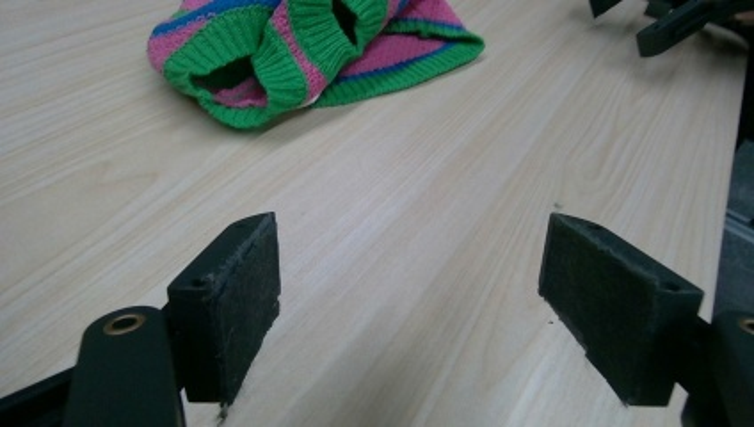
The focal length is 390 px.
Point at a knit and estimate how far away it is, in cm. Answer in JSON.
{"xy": [262, 57], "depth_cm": 20.0}
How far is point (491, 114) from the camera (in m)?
0.238
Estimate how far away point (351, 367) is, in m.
0.139
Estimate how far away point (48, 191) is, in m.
0.167
